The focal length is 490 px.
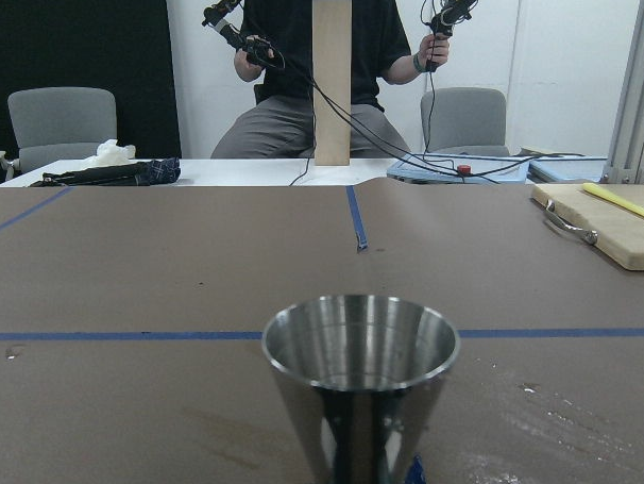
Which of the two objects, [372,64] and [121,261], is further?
[372,64]

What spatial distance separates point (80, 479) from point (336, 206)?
1.448 ft

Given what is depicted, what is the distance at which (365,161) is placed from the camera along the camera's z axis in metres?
1.367

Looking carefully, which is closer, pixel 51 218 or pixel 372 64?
pixel 51 218

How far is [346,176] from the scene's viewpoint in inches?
47.61

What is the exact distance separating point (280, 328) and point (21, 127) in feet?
8.049

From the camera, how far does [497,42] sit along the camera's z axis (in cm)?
242.3

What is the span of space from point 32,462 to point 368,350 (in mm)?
176

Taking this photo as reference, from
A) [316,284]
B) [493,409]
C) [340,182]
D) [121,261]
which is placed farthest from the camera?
[340,182]

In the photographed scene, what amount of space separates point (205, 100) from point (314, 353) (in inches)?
95.95

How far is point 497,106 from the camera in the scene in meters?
2.170

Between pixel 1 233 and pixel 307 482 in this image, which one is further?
pixel 1 233

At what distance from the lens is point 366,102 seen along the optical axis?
65.18 inches

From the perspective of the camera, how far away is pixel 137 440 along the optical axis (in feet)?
0.822

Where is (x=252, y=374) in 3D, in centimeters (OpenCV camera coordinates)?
(-4.3, 8.2, 30.2)

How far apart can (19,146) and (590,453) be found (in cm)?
252.6

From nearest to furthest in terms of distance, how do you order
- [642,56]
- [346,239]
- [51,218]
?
[346,239], [51,218], [642,56]

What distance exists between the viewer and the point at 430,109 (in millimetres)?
2041

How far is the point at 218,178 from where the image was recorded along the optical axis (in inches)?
46.95

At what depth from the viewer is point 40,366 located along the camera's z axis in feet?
1.018

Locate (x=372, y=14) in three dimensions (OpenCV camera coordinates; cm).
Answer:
(15.8, -71.5, 156.4)

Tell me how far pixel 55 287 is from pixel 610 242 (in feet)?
1.634

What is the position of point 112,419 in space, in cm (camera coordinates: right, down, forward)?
(-11.4, 9.6, 26.6)
